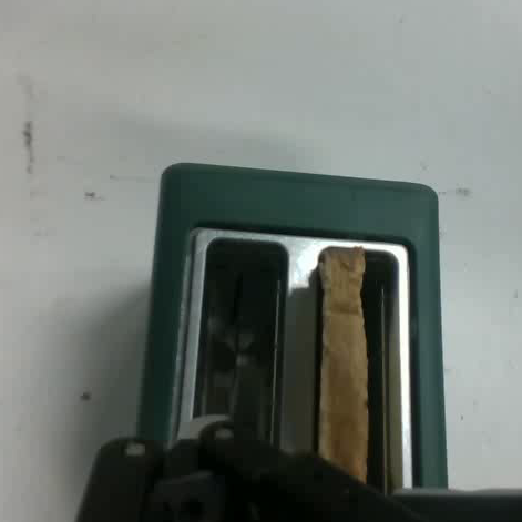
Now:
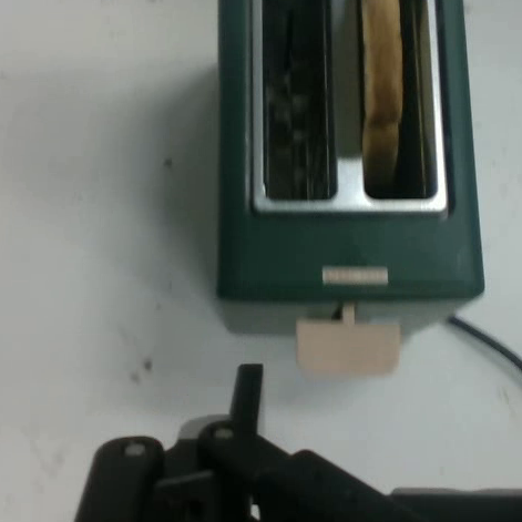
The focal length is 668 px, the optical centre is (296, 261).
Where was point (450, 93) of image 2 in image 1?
[423, 421]
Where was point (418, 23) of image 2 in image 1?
[387, 325]
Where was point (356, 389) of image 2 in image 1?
out of view
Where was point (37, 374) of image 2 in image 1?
out of view
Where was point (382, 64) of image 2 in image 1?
[342, 441]
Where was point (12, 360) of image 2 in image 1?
out of view
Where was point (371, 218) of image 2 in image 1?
out of view
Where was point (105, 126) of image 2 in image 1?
[17, 345]
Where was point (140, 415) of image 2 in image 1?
out of view
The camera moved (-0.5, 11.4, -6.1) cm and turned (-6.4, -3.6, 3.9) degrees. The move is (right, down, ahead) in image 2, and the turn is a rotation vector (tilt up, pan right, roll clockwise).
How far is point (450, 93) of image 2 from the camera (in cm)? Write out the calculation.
Same point in image 1: (423, 421)
Lens distortion: small
With the camera's turn undone = (423, 421) rotated by (6.4, 3.6, -3.9) degrees = (472, 335)
Parallax in y = 335 - 93 = 242 px
Pixels from centre = 335 - 261 = 74 px
Depth = (focal length · move down - pixels from centre · move ahead) / parallax = (668 · 11.4 - 74 · (-6.1)) / 242 = (7615.2 - (-451.4)) / 242 = 8066.6 / 242 = 33.3 cm
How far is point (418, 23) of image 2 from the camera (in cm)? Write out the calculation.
Same point in image 1: (387, 325)
Lens distortion: small
With the camera's turn undone = (387, 325) rotated by (6.4, 3.6, -3.9) degrees = (431, 243)
Parallax in y = 243 - 23 = 220 px
Pixels from centre = 243 - 261 = -18 px
Depth = (focal length · move down - pixels from centre · move ahead) / parallax = (668 · 11.4 - (-18) · (-6.1)) / 220 = (7615.2 - 109.8) / 220 = 7505.4 / 220 = 34.1 cm
